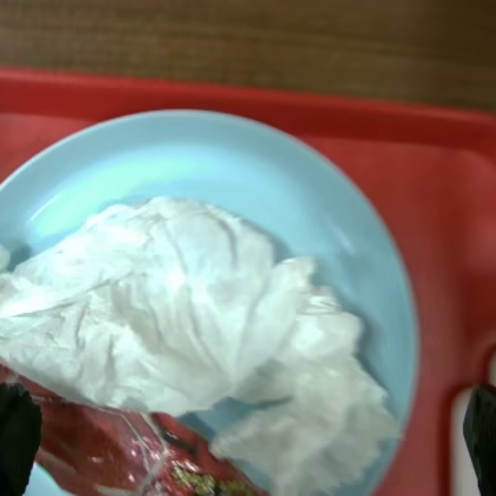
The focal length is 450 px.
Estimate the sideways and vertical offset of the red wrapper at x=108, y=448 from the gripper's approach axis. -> Left: 5.2 cm, down: 6.5 cm
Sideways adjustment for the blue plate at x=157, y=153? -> Left: 4.0 cm
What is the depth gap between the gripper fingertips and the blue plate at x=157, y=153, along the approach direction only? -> Roughly 11.9 cm
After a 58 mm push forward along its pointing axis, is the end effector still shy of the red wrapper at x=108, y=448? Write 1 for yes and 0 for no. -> 0
